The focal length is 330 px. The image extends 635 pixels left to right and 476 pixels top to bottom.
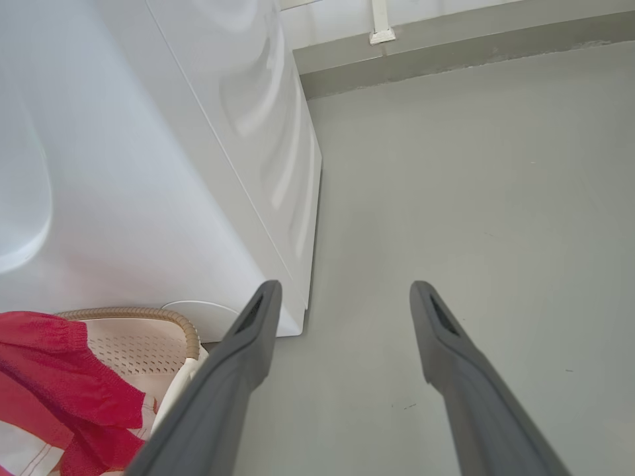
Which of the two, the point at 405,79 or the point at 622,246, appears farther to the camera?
the point at 405,79

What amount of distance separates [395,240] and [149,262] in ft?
1.22

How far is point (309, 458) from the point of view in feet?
1.16

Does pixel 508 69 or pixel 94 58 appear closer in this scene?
pixel 94 58

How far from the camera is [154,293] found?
0.37 meters

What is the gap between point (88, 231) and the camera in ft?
0.98

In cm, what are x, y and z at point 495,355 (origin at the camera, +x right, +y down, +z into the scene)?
(22.0, 14.5, 37.9)

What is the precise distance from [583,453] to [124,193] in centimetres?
49.2

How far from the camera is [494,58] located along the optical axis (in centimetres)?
88.5

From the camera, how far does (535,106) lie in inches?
28.12

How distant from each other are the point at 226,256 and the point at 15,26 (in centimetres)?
20.3

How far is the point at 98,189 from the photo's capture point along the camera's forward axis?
0.859 feet

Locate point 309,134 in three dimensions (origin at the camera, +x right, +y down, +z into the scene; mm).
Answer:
(-16, -200, 650)

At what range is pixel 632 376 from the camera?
1.060 ft

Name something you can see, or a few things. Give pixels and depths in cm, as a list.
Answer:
- wall skirting (508,39): 84.9 cm
- basket (137,317): 38.3 cm

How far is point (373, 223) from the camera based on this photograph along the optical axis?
587mm

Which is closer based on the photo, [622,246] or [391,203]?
[622,246]

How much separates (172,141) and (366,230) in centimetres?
40.1
